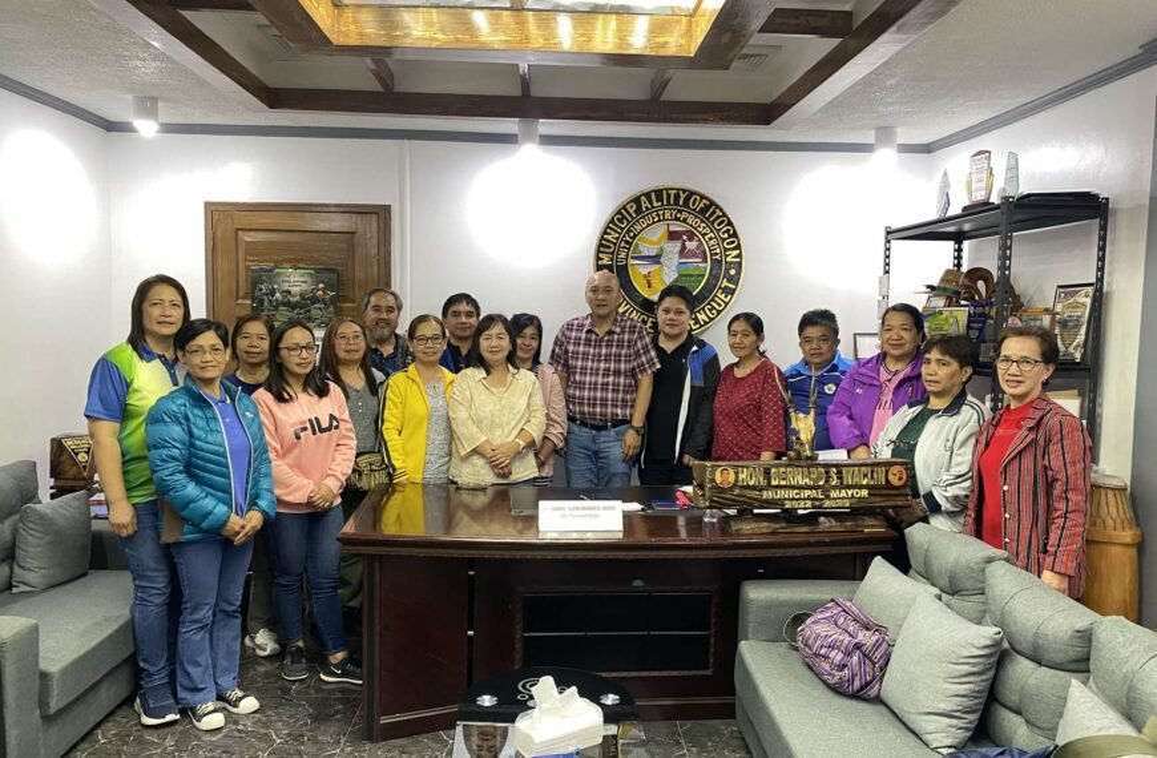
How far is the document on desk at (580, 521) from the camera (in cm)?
265.6
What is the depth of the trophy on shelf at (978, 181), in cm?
371.5
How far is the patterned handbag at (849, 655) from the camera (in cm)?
224.6
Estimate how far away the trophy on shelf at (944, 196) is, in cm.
418.0
